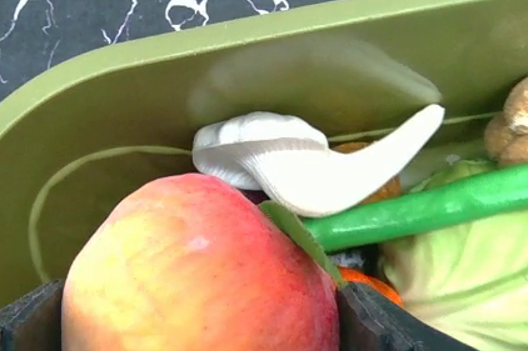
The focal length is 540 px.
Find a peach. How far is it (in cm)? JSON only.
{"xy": [192, 286], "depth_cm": 11.5}
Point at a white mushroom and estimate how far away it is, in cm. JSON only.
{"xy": [292, 155], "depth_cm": 19.6}
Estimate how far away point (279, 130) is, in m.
0.186
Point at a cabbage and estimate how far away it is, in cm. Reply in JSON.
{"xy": [506, 281], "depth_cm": 20.0}
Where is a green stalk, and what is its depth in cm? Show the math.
Location: (454, 199)
Edge pixels: (495, 171), (505, 212)
Size in the image = sqrt((505 - 495)**2 + (212 - 171)**2) = 42 px
True size ~ 1.6 cm
Depth = focal length * true size / size in the image = 540 * 1.6 / 42 = 20.6 cm
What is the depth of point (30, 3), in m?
0.338
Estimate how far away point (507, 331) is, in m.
0.202
